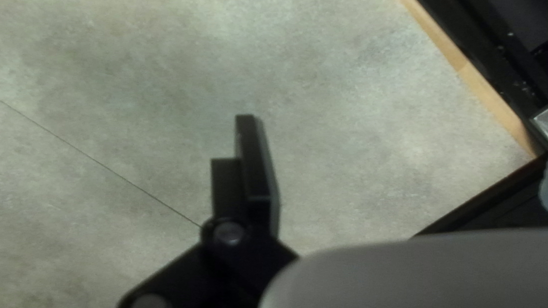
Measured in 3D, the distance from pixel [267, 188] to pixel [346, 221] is 20.8 cm.
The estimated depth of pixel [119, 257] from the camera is 31.9 cm.
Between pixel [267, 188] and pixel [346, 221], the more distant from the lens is pixel [346, 221].
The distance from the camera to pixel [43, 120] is 25.2 cm.
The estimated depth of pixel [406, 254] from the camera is 8.4 cm.
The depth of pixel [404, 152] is 28.9 cm.
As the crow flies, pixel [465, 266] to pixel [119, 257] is 27.1 cm.
